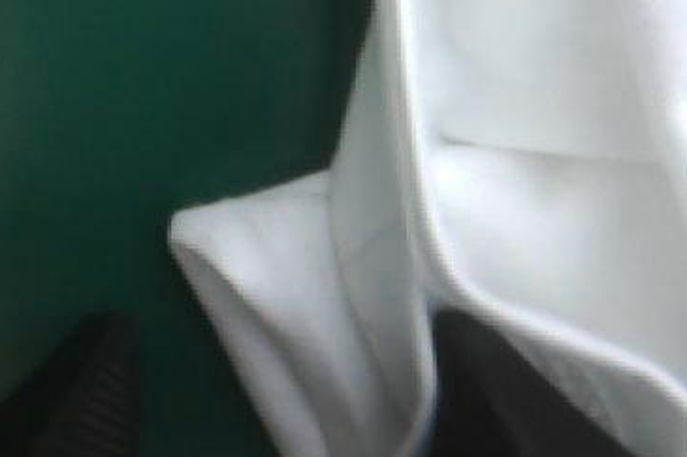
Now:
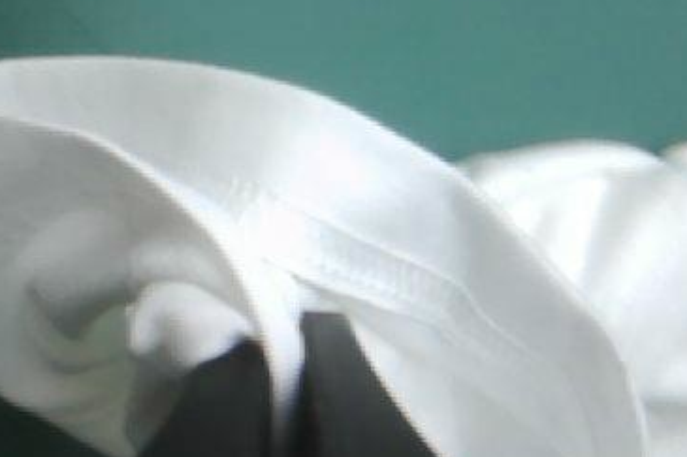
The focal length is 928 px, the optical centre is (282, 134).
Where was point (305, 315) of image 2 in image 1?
moved
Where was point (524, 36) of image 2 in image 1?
out of view
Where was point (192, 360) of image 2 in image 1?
moved
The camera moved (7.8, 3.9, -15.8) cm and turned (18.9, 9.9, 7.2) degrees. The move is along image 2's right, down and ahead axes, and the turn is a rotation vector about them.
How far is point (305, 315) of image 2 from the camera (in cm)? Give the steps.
Match in image 1: it moved, so can't triangulate
Depth ≈ 11.6 cm
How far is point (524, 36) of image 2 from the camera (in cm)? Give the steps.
Match in image 1: out of view, so can't triangulate
Depth ≈ 30.9 cm
